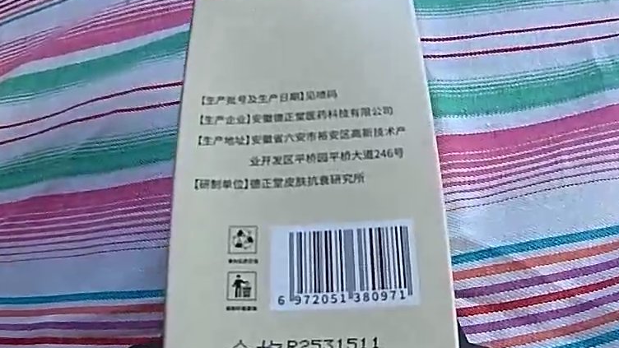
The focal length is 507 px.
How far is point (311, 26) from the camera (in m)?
0.110
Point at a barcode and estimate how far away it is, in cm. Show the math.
Location: (346, 263)
Edge pixels: (272, 268), (415, 262)
Apparent size = √((415 - 272)² + (268 - 262)²) = 143 px
Physical size ≈ 2.6 cm
Depth = focal length × physical size / apparent size = 507 × 2.6 / 143 = 9.2 cm
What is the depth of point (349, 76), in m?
0.105
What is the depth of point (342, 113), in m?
0.102
